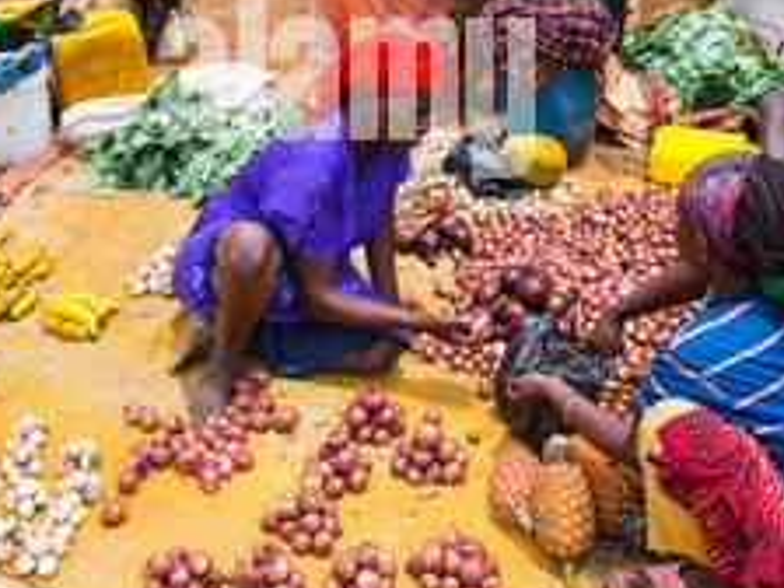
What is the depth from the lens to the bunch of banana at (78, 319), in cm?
363.1
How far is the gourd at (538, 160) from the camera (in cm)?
443.8
